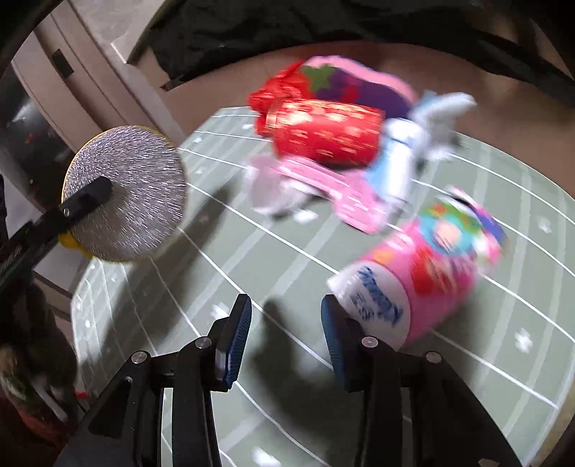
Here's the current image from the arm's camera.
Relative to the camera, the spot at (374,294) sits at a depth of 9.8cm.
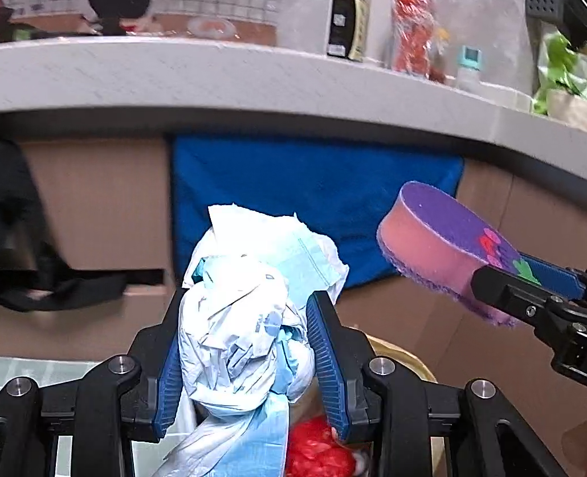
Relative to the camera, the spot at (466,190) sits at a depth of 45.4cm.
